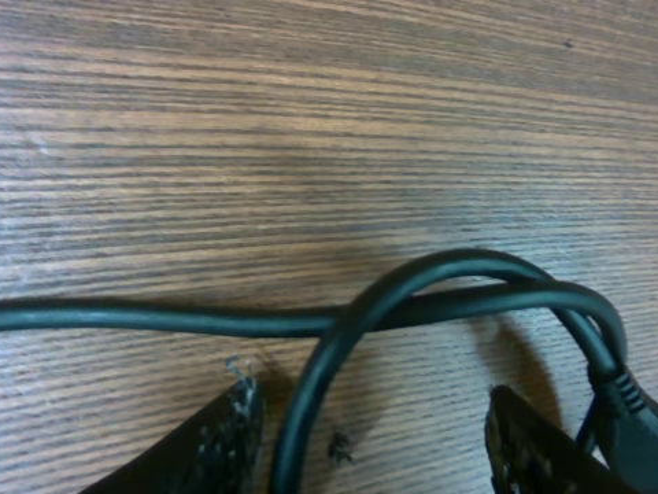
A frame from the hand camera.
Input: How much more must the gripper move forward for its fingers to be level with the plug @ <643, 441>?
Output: 0.7 cm
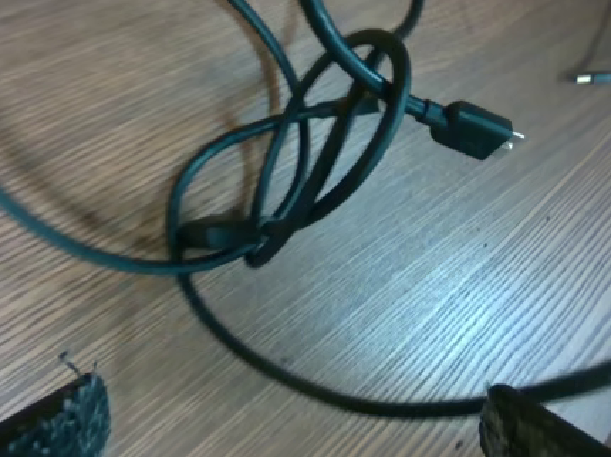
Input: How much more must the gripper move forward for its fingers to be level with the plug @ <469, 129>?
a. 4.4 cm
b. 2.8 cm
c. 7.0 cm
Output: c.
